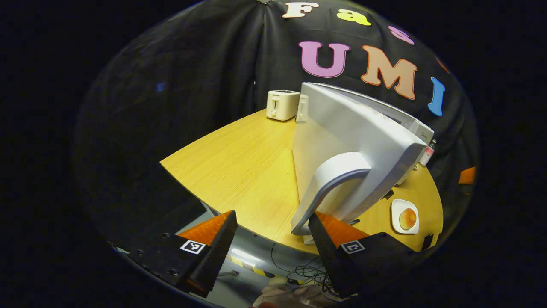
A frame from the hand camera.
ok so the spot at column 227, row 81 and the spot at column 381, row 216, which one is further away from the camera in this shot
spot at column 227, row 81
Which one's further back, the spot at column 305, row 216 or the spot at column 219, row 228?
spot at column 305, row 216
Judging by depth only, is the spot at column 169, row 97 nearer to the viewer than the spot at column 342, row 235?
No.
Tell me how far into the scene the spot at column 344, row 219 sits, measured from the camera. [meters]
0.111
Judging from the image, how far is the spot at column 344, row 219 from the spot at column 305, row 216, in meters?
0.041
